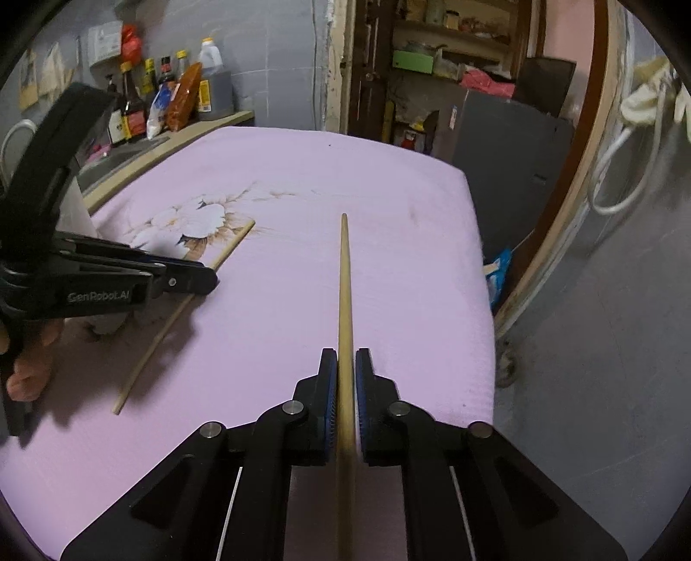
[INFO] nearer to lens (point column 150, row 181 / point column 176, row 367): point column 176, row 367
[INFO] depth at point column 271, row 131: 397 millimeters
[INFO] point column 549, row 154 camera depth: 704 millimeters
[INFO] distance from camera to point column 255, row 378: 131 millimeters
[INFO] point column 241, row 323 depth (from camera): 154 millimeters
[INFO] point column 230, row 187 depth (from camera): 262 millimeters
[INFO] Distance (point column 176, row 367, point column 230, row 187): 209 millimeters
